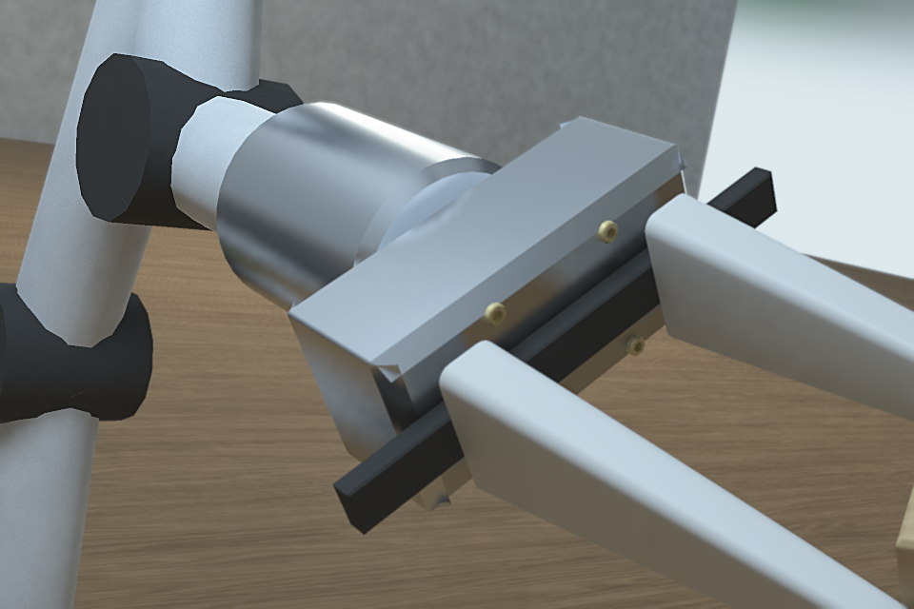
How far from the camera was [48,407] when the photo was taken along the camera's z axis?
0.471 m

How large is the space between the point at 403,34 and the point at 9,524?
4.488m

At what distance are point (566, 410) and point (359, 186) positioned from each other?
0.092m

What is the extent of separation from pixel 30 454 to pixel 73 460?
0.054ft

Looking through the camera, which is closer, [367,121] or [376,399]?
[376,399]

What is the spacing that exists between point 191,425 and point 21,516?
60.1cm

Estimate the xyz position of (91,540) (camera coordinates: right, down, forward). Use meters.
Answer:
(-0.228, 0.147, 0.781)

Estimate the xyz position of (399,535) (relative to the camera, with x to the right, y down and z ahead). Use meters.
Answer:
(-0.041, 0.164, 0.889)

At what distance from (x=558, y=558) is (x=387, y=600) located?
17.7cm

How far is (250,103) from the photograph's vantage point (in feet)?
1.318

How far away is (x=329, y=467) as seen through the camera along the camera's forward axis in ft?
3.359

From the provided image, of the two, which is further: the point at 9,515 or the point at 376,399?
the point at 9,515

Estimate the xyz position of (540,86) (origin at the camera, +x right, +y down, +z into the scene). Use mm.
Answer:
(351, -920, 5271)

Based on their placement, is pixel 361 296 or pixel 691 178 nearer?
pixel 361 296

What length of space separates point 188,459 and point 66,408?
514mm

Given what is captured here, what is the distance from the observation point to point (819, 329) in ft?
0.812

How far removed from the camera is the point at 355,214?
0.296m

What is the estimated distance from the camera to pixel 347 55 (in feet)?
15.428

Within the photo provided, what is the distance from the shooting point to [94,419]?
49.1cm

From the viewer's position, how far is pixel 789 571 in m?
0.201

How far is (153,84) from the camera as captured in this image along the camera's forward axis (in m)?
0.380

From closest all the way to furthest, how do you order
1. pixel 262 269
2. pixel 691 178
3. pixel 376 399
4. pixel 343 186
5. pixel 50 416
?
pixel 376 399
pixel 343 186
pixel 262 269
pixel 50 416
pixel 691 178

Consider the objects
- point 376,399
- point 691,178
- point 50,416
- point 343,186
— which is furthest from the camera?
point 691,178
